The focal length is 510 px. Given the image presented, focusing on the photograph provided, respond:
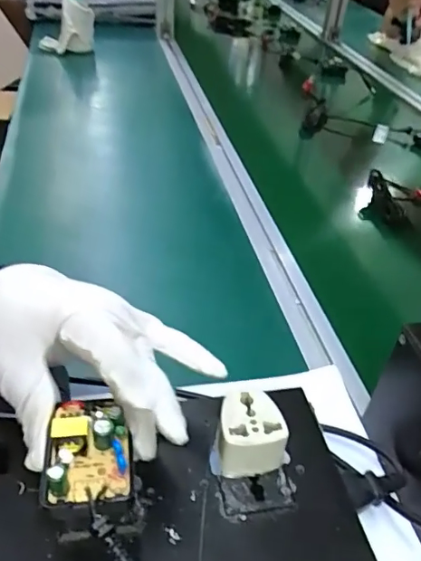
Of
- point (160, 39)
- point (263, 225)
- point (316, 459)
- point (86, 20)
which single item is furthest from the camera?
point (160, 39)

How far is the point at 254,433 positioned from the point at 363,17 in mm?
2106

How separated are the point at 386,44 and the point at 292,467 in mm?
1341

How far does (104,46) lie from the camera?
1.293m

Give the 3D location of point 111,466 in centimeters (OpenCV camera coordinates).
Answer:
(-4.6, 8.6, 23.5)

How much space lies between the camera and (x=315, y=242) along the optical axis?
1.776m

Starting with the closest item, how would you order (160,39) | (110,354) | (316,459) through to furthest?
1. (110,354)
2. (316,459)
3. (160,39)

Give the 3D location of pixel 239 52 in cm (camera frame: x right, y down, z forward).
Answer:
(9.2, -72.3, 166.6)

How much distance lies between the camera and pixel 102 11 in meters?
1.462

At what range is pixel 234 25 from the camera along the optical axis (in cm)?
161.9

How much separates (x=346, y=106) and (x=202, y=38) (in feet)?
3.314

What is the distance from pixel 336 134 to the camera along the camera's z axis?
0.986 metres

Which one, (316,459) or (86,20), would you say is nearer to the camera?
(316,459)

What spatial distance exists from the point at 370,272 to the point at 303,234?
0.260 meters

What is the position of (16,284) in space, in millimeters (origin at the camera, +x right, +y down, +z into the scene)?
(-108, 2, 286)

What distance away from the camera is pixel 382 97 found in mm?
1229

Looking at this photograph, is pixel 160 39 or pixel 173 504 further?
pixel 160 39

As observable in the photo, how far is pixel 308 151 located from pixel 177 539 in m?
0.917

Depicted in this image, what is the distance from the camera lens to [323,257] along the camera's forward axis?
1.822m

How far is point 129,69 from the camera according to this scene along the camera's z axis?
4.044ft

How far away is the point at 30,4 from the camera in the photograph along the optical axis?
141.3 cm

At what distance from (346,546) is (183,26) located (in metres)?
2.258
